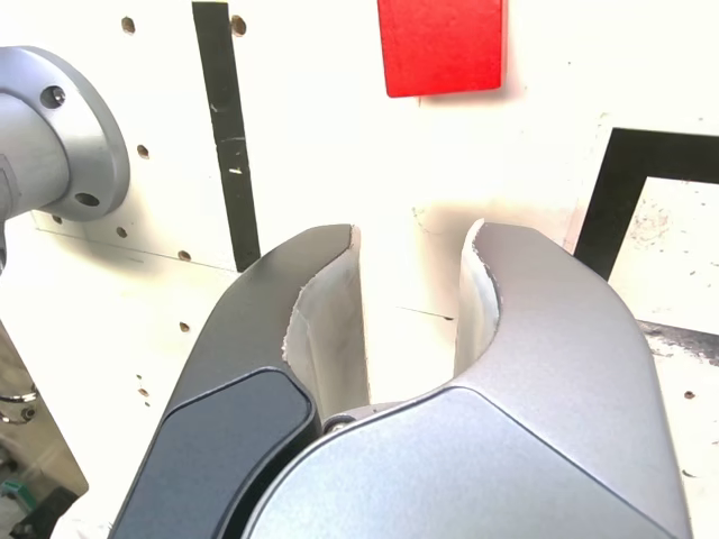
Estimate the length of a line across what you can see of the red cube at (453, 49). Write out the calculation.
True span ≈ 4.1 cm
Endpoints: (382, 49), (506, 49)
Apparent span = 506 - 382 = 124 px
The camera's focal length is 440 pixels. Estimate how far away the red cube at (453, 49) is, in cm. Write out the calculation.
Distance = focal length · true span / apparent span = 440 · 4.1 / 124 = 14.5 cm
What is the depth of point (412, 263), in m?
0.237
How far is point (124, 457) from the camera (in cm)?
48.6
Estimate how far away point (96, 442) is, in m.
0.491
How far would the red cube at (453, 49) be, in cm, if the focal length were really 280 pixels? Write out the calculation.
Distance = focal length · true span / apparent span = 280 · 4.1 / 124 = 9.3 cm
